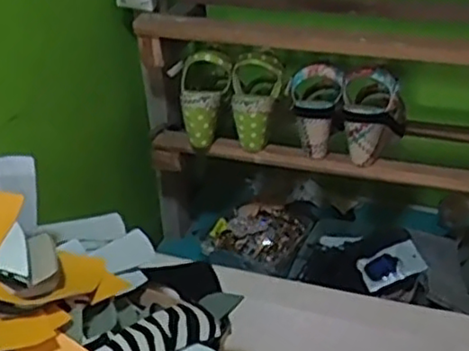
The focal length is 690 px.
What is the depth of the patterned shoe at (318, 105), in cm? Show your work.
Edges: (331, 64), (307, 156)
True span across the view ≈ 14.2 cm
Span in pixels = √((331 - 307)² + (156 - 64)²) = 95 px
Distance = focal length × true span / span in pixels = 690 × 14.2 / 95 = 103.1 cm
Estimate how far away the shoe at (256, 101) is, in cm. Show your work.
Edges: (257, 51), (253, 152)
True span across the view ≈ 15.5 cm
Span in pixels = √((257 - 253)² + (152 - 51)²) = 101 px
Distance = focal length × true span / span in pixels = 690 × 15.5 / 101 = 105.9 cm
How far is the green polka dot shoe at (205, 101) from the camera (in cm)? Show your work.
Edges: (218, 51), (193, 147)
True span across the view ≈ 15.2 cm
Span in pixels = √((218 - 193)² + (147 - 51)²) = 99 px
Distance = focal length × true span / span in pixels = 690 × 15.2 / 99 = 105.9 cm
